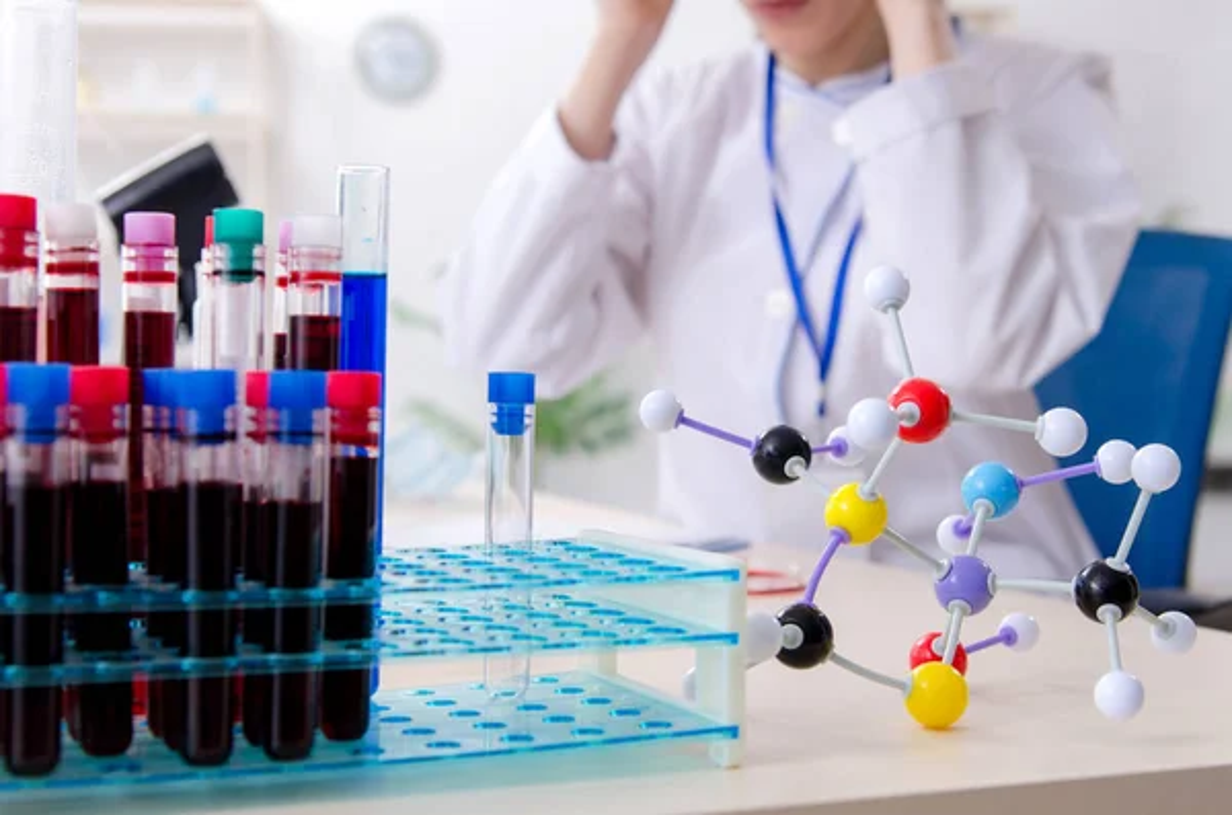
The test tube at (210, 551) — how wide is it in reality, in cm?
1.6 cm
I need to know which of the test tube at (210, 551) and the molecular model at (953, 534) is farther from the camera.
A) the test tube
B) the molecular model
B
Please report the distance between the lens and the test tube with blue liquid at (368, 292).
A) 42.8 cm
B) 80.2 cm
B
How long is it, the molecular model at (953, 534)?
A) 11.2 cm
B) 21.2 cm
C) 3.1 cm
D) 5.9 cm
B
